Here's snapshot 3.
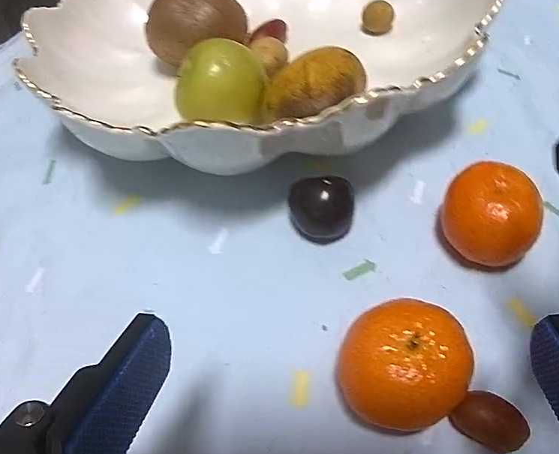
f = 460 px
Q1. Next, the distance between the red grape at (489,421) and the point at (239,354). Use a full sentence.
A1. The 3D distance between the red grape at (489,421) and the point at (239,354) comes to 97 mm.

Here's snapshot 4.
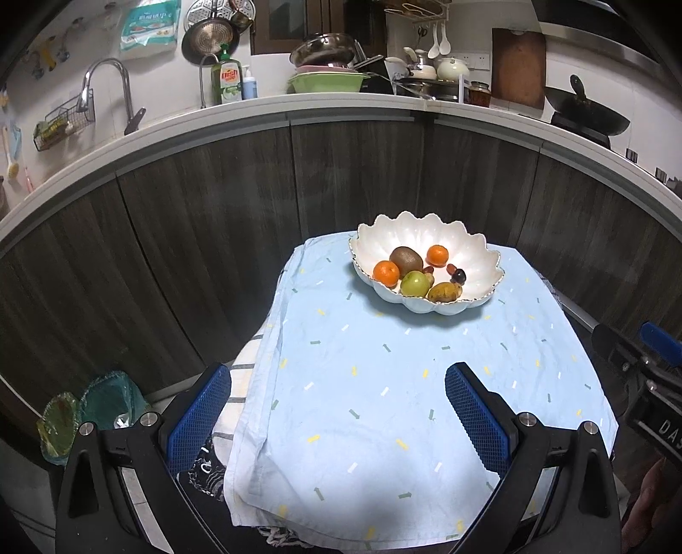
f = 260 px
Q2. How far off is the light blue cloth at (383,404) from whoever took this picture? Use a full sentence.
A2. The distance from the camera to the light blue cloth at (383,404) is 295 mm.

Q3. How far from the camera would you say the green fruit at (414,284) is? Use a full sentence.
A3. The distance between the camera and the green fruit at (414,284) comes out to 402 mm.

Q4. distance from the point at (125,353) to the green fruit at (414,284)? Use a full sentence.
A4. The green fruit at (414,284) lies at a distance from the point at (125,353) of about 757 mm.

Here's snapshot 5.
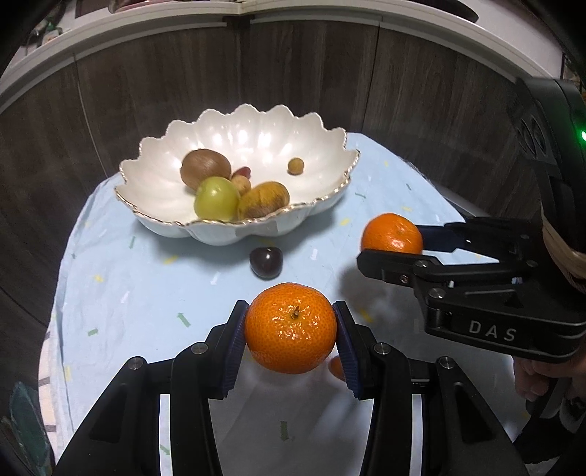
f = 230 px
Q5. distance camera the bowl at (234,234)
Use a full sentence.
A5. The estimated depth of the bowl at (234,234) from the camera is 170 mm.

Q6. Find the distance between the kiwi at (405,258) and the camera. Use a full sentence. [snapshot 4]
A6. The z-distance from the camera to the kiwi at (405,258) is 444 mm.

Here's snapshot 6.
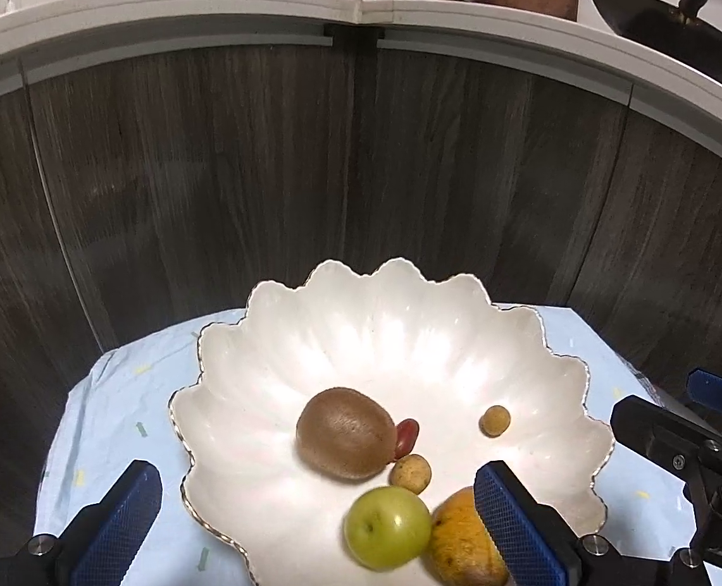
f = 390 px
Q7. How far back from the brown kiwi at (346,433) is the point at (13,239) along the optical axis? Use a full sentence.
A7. In this image, the point at (13,239) is behind the brown kiwi at (346,433) by roughly 37 mm.

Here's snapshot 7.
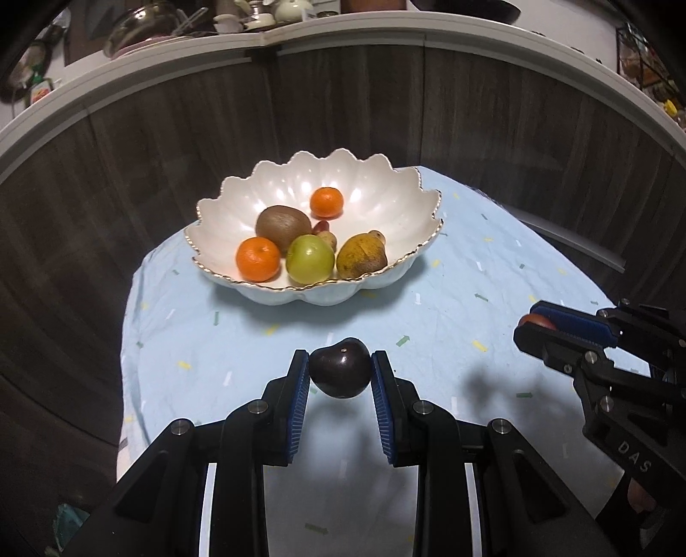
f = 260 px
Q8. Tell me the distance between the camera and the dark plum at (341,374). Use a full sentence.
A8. Looking through the camera, the dark plum at (341,374) is about 110 mm away.

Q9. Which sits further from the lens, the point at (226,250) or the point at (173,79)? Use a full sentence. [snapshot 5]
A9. Between the point at (173,79) and the point at (226,250), the greater distance from the camera belongs to the point at (173,79).

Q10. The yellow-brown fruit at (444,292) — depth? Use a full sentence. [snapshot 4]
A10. The camera depth at the yellow-brown fruit at (444,292) is 374 mm.

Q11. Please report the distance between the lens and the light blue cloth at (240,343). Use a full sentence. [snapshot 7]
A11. The distance between the camera and the light blue cloth at (240,343) comes out to 226 mm.

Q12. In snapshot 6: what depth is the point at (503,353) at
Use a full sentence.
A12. Along the camera's viewing axis, the point at (503,353) is 307 mm out.

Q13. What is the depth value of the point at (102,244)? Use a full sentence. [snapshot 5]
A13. The range from the camera to the point at (102,244) is 203 mm.

